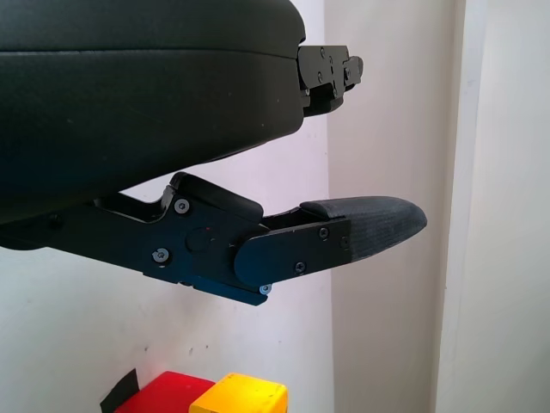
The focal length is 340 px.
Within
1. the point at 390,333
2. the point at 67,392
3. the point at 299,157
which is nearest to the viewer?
the point at 67,392

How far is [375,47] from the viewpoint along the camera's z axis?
0.522 meters

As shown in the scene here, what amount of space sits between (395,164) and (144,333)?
0.468 metres

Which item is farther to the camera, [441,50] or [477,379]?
[477,379]

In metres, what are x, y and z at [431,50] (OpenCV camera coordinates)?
(0.236, -0.231, 0.503)

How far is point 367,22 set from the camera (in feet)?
1.693

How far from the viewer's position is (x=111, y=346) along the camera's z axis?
0.198 m

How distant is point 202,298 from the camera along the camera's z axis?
0.282m

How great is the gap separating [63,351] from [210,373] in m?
0.150

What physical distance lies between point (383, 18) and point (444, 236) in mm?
362

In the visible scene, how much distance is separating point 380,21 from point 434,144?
20.7cm

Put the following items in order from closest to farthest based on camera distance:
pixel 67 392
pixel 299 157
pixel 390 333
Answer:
pixel 67 392 < pixel 299 157 < pixel 390 333

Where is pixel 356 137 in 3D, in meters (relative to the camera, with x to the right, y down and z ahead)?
(0.136, -0.111, 0.562)

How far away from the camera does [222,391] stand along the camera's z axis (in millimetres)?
208

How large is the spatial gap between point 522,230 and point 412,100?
300mm

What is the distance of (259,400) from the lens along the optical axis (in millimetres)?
200

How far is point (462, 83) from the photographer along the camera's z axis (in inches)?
19.07

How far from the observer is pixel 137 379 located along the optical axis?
0.217 meters

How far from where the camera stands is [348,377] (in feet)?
2.307

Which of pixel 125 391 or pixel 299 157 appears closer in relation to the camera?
pixel 125 391

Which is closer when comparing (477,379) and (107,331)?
(107,331)

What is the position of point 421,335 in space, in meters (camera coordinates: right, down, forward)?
(0.282, 0.253, 0.645)

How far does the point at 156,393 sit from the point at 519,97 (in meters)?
0.618
